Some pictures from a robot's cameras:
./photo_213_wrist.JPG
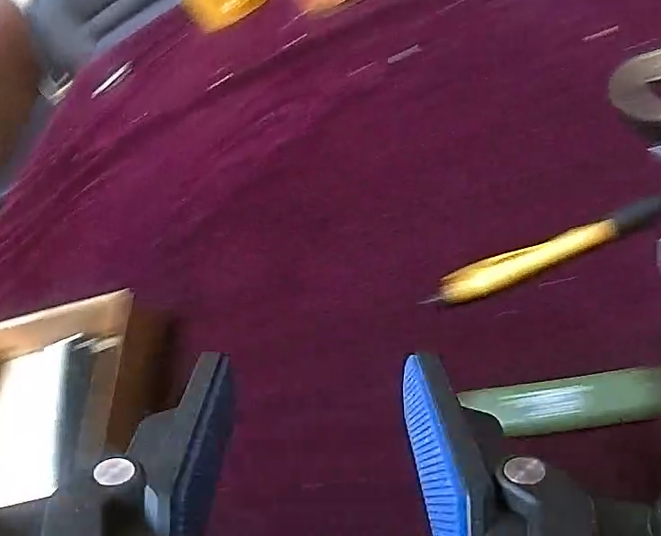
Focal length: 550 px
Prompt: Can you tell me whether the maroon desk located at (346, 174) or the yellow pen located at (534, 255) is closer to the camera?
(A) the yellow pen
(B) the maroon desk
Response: A

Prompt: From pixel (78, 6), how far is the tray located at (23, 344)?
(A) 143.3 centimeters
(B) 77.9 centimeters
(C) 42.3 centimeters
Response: A

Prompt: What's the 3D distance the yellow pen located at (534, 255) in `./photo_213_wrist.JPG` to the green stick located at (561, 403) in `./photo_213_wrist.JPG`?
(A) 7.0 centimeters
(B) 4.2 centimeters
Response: A

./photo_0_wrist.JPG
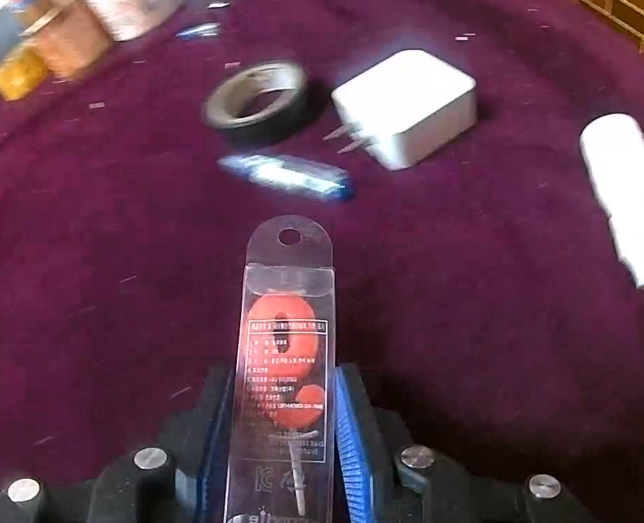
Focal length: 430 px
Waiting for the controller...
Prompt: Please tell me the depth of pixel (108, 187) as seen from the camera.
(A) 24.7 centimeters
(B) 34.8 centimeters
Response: A

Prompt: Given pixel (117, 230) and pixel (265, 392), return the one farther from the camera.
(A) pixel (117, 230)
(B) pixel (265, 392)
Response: A

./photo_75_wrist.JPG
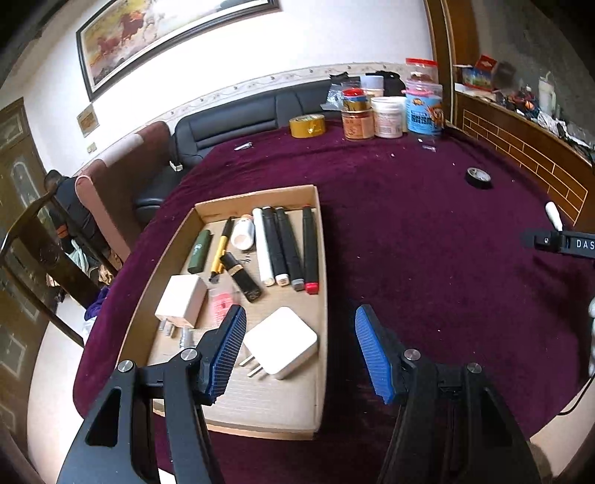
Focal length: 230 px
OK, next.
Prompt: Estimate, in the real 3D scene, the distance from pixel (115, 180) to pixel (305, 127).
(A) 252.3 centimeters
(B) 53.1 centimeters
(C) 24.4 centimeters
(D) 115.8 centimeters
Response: D

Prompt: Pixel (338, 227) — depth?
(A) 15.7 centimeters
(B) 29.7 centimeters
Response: B

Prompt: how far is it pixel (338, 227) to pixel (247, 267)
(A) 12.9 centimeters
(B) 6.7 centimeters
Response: A

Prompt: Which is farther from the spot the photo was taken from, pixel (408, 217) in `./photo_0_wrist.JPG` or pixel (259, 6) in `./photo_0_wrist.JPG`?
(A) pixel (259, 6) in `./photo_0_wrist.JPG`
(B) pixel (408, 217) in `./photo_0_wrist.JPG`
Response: A

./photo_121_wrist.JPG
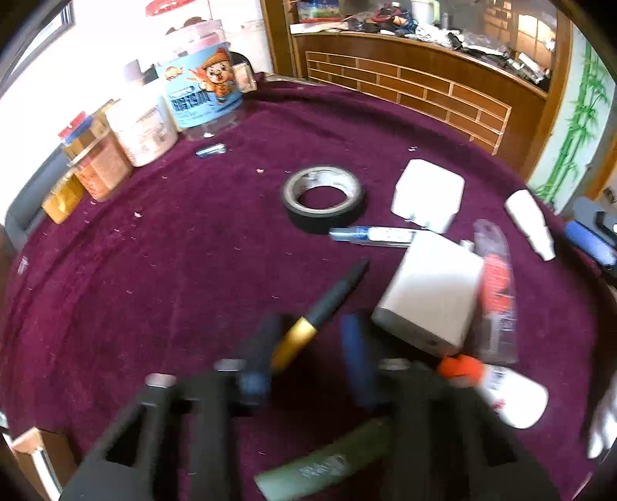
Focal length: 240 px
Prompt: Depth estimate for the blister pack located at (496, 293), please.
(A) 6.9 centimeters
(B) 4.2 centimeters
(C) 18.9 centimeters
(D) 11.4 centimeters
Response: D

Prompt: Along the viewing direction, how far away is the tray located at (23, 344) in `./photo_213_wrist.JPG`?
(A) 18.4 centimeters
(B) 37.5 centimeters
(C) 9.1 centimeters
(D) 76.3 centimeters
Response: B

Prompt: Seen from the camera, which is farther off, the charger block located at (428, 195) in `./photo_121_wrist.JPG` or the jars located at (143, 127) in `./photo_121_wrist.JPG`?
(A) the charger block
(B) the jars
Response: B

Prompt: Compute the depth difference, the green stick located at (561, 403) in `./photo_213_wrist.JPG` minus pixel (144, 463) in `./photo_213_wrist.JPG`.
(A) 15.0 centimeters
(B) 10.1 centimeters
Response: B

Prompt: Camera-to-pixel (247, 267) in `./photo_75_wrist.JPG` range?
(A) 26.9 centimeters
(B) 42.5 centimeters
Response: A

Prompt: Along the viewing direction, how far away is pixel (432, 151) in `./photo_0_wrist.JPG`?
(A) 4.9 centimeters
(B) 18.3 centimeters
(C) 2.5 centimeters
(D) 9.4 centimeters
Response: B

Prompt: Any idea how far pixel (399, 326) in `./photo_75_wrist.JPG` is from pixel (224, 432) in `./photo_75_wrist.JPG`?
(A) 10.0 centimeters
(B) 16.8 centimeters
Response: B

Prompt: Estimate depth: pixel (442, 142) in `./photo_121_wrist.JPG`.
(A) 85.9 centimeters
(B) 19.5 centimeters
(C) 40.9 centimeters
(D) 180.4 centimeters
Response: B

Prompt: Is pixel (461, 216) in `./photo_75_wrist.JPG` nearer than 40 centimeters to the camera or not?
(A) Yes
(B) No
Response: A

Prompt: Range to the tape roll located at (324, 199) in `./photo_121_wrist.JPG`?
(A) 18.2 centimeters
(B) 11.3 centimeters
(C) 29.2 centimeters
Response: A

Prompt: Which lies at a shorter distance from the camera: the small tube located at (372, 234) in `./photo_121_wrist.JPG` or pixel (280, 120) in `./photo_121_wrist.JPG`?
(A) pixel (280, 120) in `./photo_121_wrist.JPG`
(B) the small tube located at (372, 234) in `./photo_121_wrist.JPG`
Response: B

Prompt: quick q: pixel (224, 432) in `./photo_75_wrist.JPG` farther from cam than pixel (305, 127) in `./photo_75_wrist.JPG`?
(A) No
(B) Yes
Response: A

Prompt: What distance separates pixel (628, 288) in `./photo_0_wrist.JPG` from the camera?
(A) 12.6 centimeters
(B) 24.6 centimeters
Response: A

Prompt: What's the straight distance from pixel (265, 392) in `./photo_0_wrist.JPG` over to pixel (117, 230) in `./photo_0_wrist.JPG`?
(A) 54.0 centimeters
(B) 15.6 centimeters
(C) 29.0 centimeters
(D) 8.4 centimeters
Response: B

